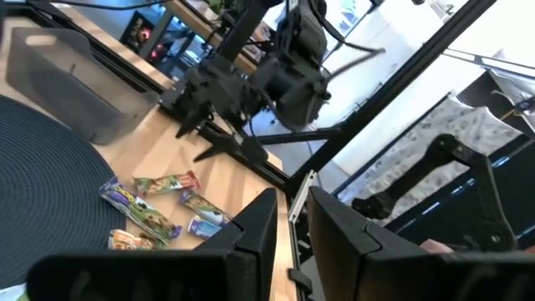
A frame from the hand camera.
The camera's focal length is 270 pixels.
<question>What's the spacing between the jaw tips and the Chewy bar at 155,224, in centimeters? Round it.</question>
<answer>34 centimetres.</answer>
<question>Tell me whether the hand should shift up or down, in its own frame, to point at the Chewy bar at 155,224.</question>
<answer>Down.</answer>
